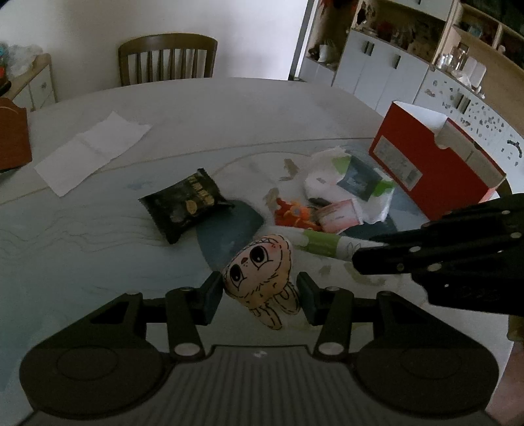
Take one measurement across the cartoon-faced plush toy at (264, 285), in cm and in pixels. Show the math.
Physical span ≈ 4.0 cm
Edges: (245, 307), (291, 257)
Apparent span = √((291 - 245)² + (307 - 257)²) = 68 px
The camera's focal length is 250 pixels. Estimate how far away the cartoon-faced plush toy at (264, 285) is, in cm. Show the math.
Distance = focal length × physical span / apparent span = 250 × 4.0 / 68 = 14.7 cm
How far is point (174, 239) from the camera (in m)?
0.207
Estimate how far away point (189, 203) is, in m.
0.218
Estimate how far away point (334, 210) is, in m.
0.243
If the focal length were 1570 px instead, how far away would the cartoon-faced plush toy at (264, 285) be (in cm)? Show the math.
Distance = focal length × physical span / apparent span = 1570 × 4.0 / 68 = 92.4 cm
